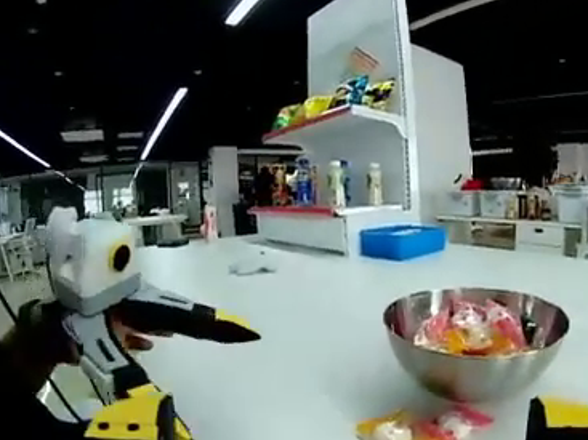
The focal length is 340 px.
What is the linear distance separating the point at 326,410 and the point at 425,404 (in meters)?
0.10

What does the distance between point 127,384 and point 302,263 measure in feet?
3.02

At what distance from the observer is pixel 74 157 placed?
5996 millimetres

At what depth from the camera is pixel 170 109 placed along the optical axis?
516.8 centimetres

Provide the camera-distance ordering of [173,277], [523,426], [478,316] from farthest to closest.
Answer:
1. [173,277]
2. [478,316]
3. [523,426]

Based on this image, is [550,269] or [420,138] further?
[420,138]

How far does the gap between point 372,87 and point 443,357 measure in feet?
4.24

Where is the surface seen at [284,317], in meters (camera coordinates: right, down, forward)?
(-0.020, 0.178, 0.601)

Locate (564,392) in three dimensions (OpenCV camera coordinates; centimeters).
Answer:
(28.4, 18.5, 23.8)

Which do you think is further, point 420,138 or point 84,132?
point 84,132

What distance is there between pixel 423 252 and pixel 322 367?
2.589 feet

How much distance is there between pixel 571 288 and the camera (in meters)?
0.55

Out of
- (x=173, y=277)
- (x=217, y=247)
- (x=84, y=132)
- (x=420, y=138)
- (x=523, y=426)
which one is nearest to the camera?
(x=523, y=426)

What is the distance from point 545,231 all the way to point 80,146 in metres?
7.71

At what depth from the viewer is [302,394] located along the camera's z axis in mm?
341

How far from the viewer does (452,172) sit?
127.23 inches

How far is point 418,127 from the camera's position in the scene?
296.0 cm

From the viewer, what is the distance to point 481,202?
2.52 m

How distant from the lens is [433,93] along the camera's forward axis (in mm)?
3091

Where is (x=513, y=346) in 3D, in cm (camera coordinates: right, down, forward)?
(21.1, 12.3, 26.2)

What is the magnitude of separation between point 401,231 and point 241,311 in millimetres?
764

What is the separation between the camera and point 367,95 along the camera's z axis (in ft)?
4.23

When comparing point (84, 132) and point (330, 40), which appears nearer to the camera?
point (330, 40)
